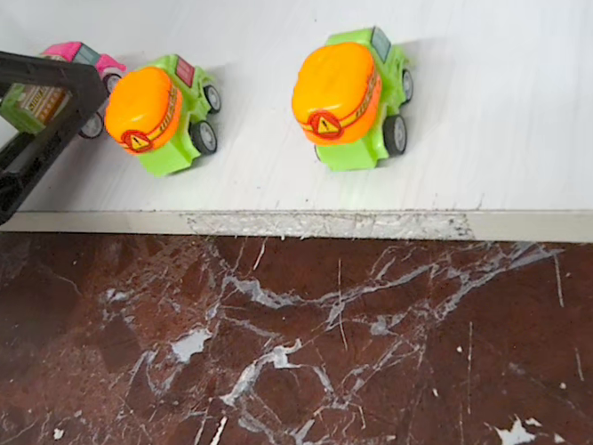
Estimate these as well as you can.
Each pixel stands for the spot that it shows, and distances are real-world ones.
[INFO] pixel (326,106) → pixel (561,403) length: 12.6 cm
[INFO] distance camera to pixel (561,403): 20.2 cm
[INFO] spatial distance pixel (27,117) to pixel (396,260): 17.3 cm
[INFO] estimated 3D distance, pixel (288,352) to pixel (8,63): 15.6 cm
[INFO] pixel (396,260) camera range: 26.7 cm
